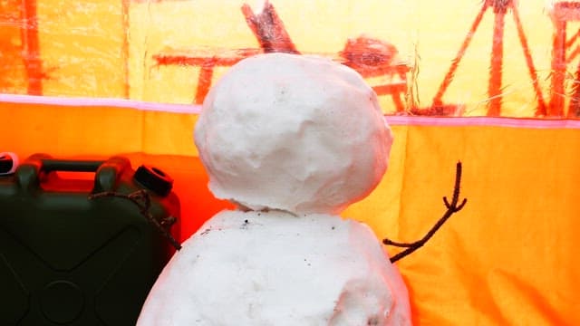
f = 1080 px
[request] Width across the round snow ball seen at 293,135, please. Report lengths in meters.
[reply] Roughly 0.24 meters.
[request] Longest side of the jerry can handle seen at 52,165 — how long, in meters?
[reply] Roughly 0.18 meters.
[request] Compute the norm of the vector from the black jerry can cap seen at 154,179 to the round snow ball seen at 293,135. Report lengths in meters.
[reply] Roughly 0.45 meters.
